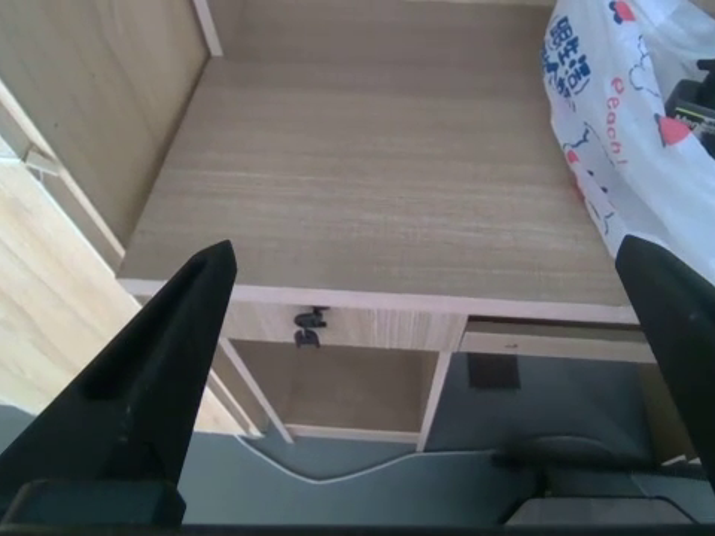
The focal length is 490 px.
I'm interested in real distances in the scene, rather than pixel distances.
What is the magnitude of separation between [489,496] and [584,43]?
31.90 inches

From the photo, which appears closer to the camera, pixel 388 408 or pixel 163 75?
pixel 163 75

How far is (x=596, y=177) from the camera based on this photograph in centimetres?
43.9

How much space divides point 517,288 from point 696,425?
0.316 meters

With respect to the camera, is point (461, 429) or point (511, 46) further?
point (461, 429)

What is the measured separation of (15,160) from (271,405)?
1.808ft

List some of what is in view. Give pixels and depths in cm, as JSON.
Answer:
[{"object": "bag", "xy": [660, 134], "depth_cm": 34.6}, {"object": "bottle", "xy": [714, 97], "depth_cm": 38.1}]

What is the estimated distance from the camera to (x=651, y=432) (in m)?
0.973

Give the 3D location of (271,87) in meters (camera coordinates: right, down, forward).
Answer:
(-0.095, -0.199, 0.557)

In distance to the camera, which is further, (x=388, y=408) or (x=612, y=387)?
(x=612, y=387)

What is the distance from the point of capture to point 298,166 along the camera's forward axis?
1.600ft

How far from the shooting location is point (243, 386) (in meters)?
0.825

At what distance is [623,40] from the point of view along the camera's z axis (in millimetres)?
386

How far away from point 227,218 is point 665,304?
397 millimetres

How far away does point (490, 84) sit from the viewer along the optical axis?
1.822 feet

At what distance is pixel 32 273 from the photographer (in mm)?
487

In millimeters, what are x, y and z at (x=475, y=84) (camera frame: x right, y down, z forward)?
(131, -204, 556)

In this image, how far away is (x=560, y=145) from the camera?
0.477m
